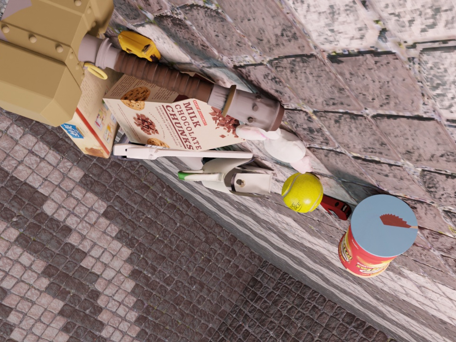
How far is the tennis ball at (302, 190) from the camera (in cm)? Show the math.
Edge pixels: (281, 192), (323, 192)
True size ≈ 6.8 cm
Size in pixels = 323 - 281 = 42 px
Focal length ≈ 440 px
Distance from the camera = focal length × true size / size in pixels = 440 × 6.8 / 42 = 71.2 cm
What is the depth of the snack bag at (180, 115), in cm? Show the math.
Edge pixels: (106, 93), (243, 141)
True size ≈ 21.9 cm
Size in pixels = √((243 - 106)² + (141 - 93)²) = 145 px
Distance from the camera = focal length × true size / size in pixels = 440 × 21.9 / 145 = 66.5 cm
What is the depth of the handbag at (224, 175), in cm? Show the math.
Edge pixels: (178, 172), (271, 183)
True size ≈ 18.6 cm
Size in pixels = √((271 - 178)² + (183 - 172)²) = 94 px
Distance from the camera = focal length × true size / size in pixels = 440 × 18.6 / 94 = 87.1 cm
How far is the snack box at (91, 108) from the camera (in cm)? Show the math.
Edge pixels: (109, 42), (82, 152)
True size ≈ 19.8 cm
Size in pixels = √((109 - 82)² + (152 - 42)²) = 113 px
Distance from the camera = focal length × true size / size in pixels = 440 × 19.8 / 113 = 77.1 cm
